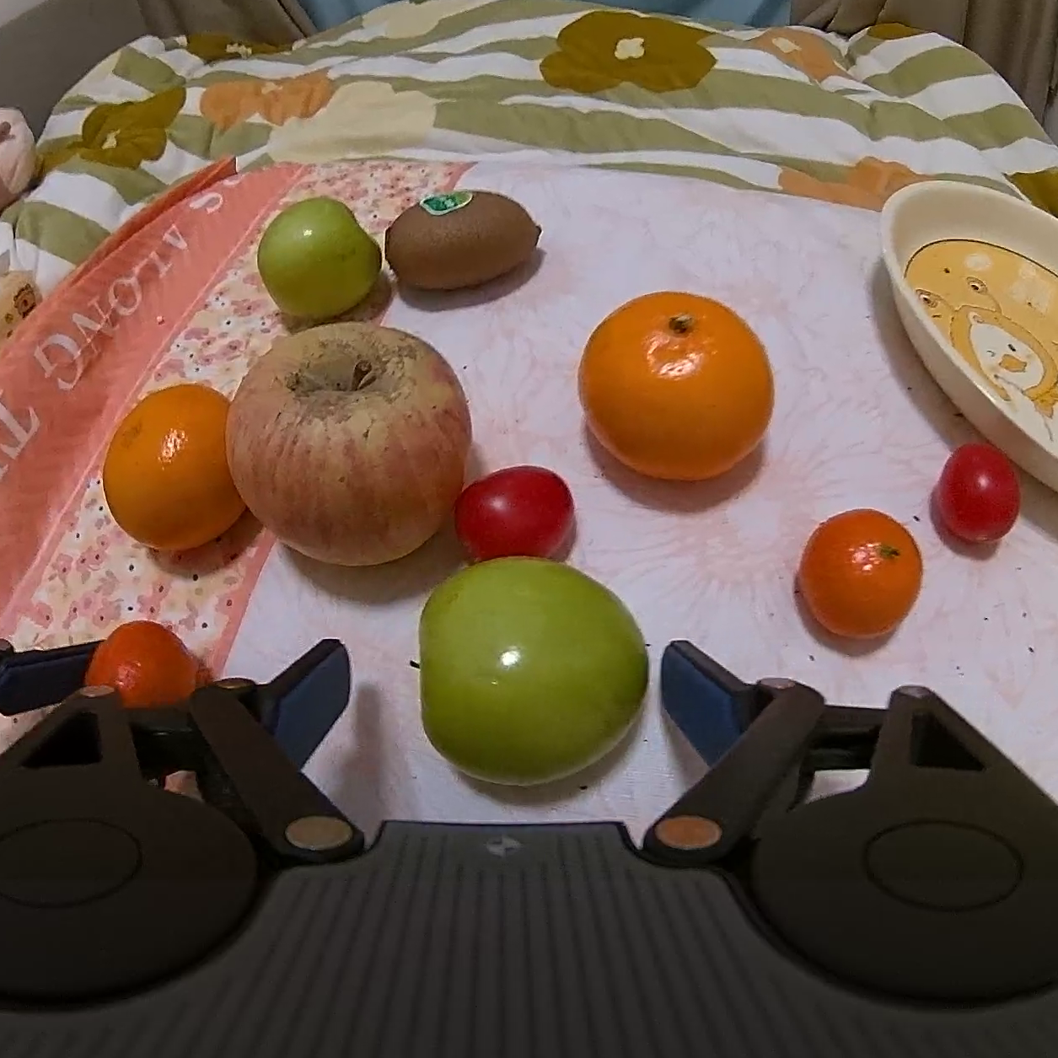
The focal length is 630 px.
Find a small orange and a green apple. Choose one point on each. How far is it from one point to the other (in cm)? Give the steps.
Small orange: at (859, 578), depth ≈ 14.7 cm
Green apple: at (531, 654), depth ≈ 12.8 cm
Difference across the image ≈ 8.9 cm
Depth difference = 14.7 - 12.8 = 1.9 cm
Distance = sqrt(difference across the image^2 + depth difference^2) = sqrt(8.9^2 + 1.9^2) = 9.1 cm
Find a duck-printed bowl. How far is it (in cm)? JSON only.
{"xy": [1018, 285], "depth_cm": 22.4}
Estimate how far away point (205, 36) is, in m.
0.988
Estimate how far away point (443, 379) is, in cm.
16.7
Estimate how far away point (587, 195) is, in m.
0.289
